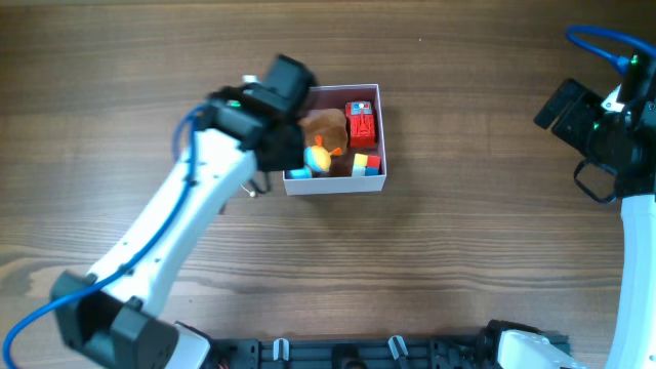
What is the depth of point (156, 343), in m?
0.42
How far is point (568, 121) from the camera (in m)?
0.57
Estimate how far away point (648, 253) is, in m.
0.40
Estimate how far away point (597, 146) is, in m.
0.51
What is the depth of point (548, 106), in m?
0.59
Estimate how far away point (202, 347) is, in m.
0.66
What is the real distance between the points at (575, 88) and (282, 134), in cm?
36.8
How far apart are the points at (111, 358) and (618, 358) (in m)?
0.46
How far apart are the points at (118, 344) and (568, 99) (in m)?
0.57
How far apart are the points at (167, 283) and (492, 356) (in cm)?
50.4
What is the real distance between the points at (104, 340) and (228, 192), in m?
0.18
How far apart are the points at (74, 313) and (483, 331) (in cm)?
56.7
